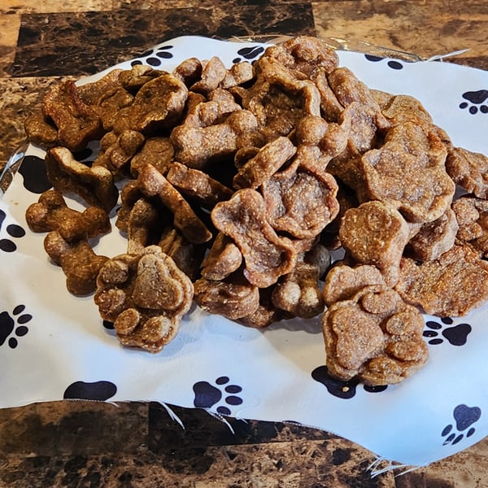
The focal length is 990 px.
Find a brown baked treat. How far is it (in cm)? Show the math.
Location: (144, 298)
Endpoints: (128, 254), (160, 350)
Size in the image = sqrt((160 - 128)^2 + (350 - 254)^2) = 101 px
Actual size ≈ 4.2 cm
Depth = focal length * actual size / size in the image = 990 * 4.2 / 101 = 41.2 cm
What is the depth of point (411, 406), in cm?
40.4
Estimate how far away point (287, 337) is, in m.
0.42
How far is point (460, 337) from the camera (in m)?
0.42
